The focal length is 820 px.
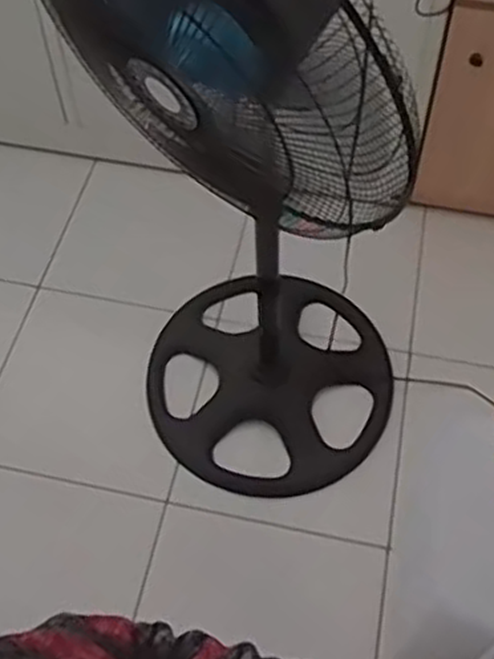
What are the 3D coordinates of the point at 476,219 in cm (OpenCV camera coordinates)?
(50.7, -24.3, 180.0)

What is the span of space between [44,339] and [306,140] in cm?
93.8

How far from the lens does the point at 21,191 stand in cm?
190.7

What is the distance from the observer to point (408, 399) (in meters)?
1.577

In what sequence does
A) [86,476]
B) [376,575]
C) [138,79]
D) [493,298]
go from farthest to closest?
[493,298] → [86,476] → [376,575] → [138,79]

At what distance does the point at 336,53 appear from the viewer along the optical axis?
785 millimetres

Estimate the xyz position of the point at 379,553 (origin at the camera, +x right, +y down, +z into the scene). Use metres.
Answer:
(0.223, 0.374, 1.429)

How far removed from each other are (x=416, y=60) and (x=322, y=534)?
2.871 feet

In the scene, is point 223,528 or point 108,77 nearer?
point 108,77

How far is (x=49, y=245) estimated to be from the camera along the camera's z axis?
5.996ft

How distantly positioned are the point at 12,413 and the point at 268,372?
49.9 cm

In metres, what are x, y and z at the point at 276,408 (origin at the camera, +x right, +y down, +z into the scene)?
(0.057, 0.148, 1.581)

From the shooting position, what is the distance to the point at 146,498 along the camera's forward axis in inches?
59.55

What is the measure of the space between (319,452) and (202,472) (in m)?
0.219

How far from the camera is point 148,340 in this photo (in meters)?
1.673

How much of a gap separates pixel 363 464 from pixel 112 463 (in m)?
0.463

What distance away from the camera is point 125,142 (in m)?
1.906

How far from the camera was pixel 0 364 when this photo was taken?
164.6 centimetres

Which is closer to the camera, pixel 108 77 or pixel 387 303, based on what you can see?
pixel 108 77

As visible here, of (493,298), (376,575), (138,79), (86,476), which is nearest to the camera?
(138,79)

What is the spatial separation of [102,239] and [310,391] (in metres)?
0.570

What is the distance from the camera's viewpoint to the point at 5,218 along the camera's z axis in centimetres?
187.7

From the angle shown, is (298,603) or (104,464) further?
(104,464)
